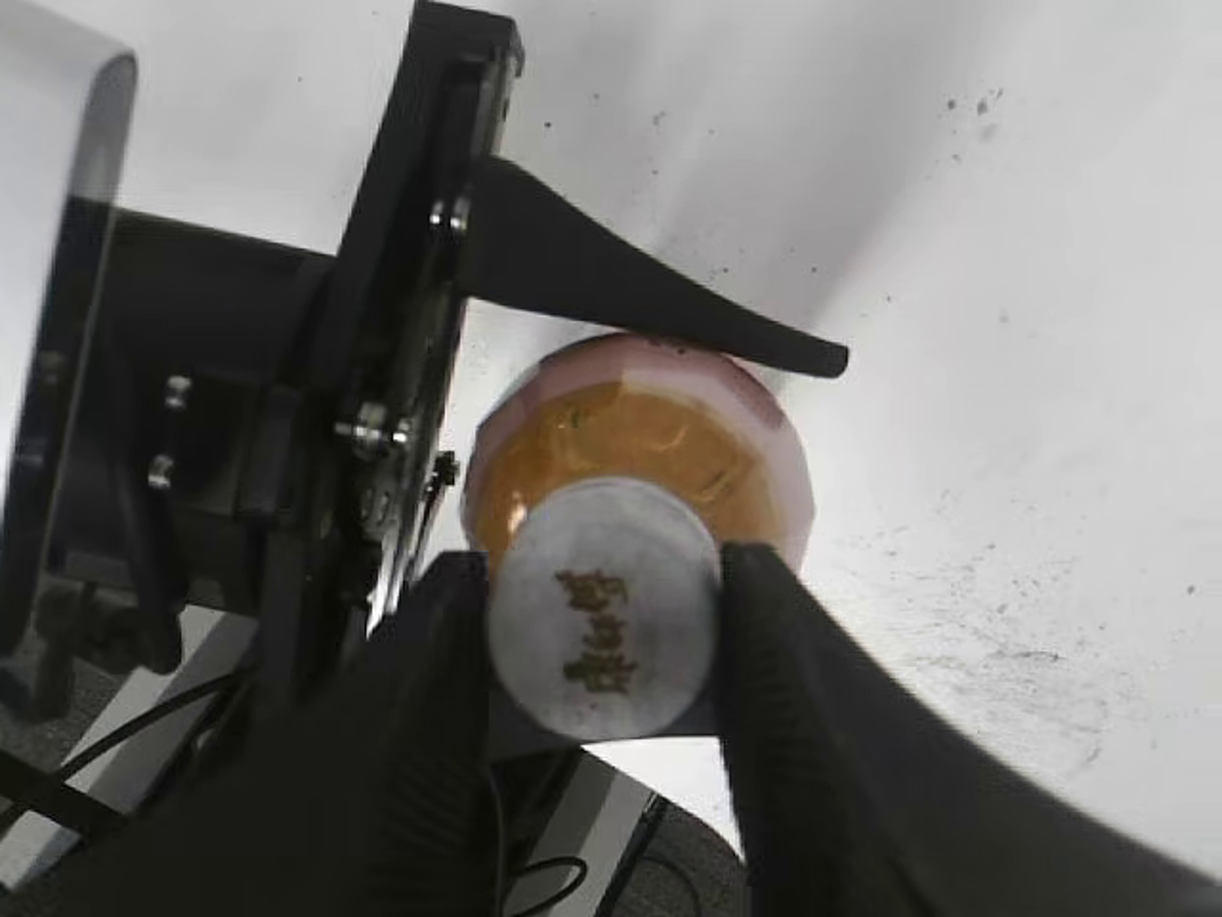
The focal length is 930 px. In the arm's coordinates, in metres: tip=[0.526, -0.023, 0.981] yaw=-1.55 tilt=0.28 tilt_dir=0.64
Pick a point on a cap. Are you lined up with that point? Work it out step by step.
Cap: at (602, 608)
Where the gripper would land: (606, 619)
Error right in the picture ≈ 0.001 m
Error up in the picture ≈ 0.006 m
Picture right, in the arm's axes = (cos(yaw), sin(yaw)) = (cos(-1.55), sin(-1.55)) = (0.021, -1.000)
Picture up, in the arm's axes = (-sin(yaw), cos(yaw)) = (1.000, 0.021)
Move = error right · picture right + error up · picture up = 0.001 · (0.021, -1.000) + 0.006 · (1.000, 0.021) = (0.006, -0.001) m
Goal = tip + move = (0.526, -0.023) + (0.006, -0.001) = (0.532, -0.024) m
Distance to move = √(0.006² + (-0.001)²) = 0.006 m
Lined up (within 0.02 m)? 0.006 < 0.02, so yes
